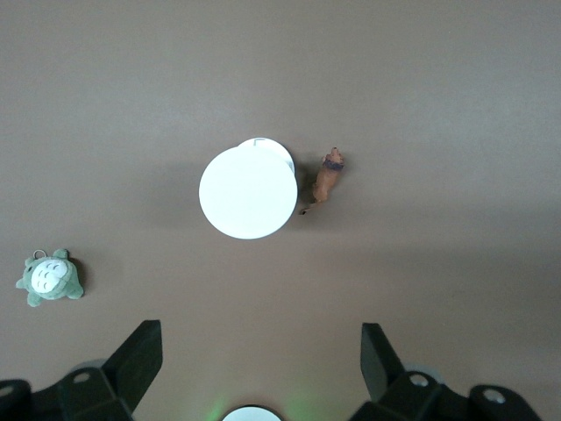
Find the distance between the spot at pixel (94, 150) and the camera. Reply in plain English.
That's 24.3 inches.
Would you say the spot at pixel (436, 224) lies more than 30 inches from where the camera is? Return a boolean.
False
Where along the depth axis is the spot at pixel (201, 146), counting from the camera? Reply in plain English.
It's roughly 24.1 inches from the lens.
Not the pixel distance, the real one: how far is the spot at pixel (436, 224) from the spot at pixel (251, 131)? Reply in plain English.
Roughly 14.9 inches.
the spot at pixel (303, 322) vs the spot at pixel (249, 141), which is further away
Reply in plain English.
The spot at pixel (303, 322) is the farther one.
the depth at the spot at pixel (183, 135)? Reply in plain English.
Approximately 24.0 inches.
